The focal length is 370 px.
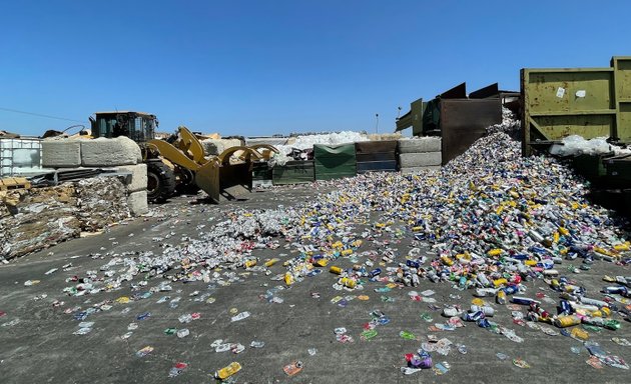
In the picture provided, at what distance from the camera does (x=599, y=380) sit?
2246mm

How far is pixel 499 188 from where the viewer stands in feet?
19.6

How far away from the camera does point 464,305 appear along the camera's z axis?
10.8ft

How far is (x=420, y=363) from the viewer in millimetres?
2441

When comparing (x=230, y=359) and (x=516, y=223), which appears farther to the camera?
(x=516, y=223)

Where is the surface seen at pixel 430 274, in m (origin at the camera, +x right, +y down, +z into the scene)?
(1.25, 0.90, 3.99)

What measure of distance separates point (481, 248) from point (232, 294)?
302 centimetres

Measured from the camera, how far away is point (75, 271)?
16.0ft

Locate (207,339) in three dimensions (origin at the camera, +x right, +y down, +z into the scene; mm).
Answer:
(-868, 1191, 2955)

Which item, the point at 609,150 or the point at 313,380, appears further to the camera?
the point at 609,150

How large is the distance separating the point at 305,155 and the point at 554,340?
14.9m

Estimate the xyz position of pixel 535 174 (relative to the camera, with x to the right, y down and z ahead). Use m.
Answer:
(3.76, -0.30, 6.27)

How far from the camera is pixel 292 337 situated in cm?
292

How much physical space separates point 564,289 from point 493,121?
9.12m

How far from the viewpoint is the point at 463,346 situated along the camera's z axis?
8.70ft

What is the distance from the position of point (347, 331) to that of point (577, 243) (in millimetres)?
3373

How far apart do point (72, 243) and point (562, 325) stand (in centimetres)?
708

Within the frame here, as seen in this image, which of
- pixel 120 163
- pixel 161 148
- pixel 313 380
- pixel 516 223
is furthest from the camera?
pixel 161 148

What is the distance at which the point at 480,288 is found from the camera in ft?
11.8

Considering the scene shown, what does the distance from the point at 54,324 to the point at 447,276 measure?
3874mm

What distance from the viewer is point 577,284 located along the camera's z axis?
11.9ft

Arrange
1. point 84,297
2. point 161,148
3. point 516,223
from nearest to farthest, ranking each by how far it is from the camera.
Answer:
point 84,297
point 516,223
point 161,148

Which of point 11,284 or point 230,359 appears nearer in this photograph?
point 230,359
